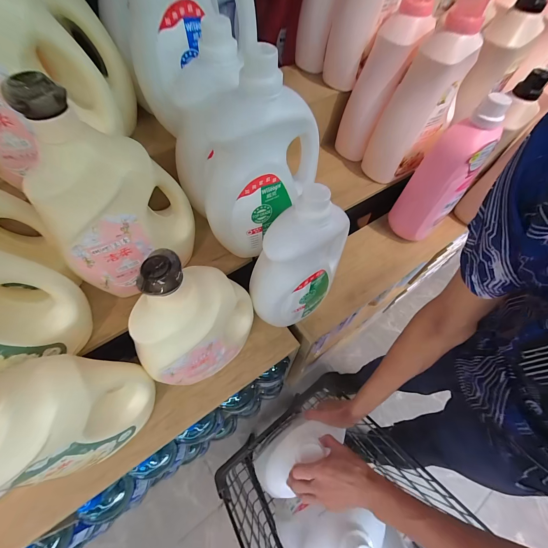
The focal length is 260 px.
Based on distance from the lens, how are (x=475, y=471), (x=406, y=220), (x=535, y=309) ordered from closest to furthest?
(x=535, y=309)
(x=475, y=471)
(x=406, y=220)

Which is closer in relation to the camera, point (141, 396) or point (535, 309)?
point (535, 309)

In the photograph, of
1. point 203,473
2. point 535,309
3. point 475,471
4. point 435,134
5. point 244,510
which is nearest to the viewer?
point 535,309

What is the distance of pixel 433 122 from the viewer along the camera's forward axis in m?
0.640

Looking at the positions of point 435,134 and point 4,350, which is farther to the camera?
point 435,134

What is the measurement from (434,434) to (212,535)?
0.934 metres

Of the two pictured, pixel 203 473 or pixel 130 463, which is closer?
pixel 130 463

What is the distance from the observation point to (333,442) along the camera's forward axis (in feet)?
1.508

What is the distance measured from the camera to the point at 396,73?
0.643 m

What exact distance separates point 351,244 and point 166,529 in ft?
3.953

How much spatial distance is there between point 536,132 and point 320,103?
2.061 ft

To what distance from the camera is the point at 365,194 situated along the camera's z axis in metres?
0.734

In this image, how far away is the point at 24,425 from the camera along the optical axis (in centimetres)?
30.9

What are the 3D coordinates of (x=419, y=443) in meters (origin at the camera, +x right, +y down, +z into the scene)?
(0.345, 0.401, 0.620)

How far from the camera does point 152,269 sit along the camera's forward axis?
32.6 centimetres

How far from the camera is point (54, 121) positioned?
1.005 feet

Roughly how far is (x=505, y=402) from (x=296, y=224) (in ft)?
1.281

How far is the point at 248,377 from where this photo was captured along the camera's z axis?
23.28 inches

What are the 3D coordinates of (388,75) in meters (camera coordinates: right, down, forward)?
(0.285, -0.491, 0.650)

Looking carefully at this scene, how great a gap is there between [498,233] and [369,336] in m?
1.123

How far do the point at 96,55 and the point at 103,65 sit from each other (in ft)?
0.050

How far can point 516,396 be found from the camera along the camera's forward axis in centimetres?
36.3

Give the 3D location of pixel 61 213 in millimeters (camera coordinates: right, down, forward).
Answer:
(-286, -82, 353)
